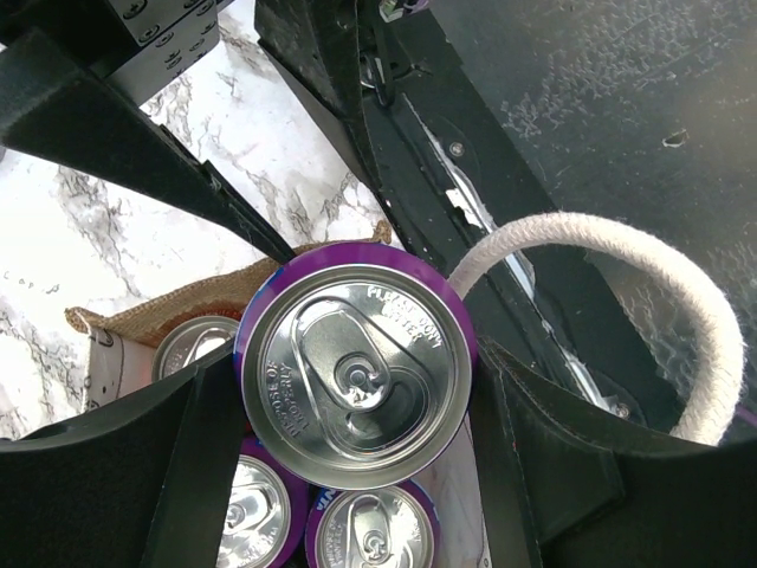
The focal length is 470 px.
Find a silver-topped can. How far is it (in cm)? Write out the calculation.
Pixel: (356, 343)
Endpoints: (328, 246), (388, 484)
Size in the image = sqrt((388 - 328)^2 + (484 - 246)^2) = 245 px
Physical size ≈ 5.9 cm
Distance from the camera = focal length * physical size / size in the image = 470 * 5.9 / 245 = 11.3 cm
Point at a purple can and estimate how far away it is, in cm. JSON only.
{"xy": [266, 515], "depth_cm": 20.8}
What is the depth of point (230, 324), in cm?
22.4
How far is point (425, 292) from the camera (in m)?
0.110
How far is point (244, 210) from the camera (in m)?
0.153
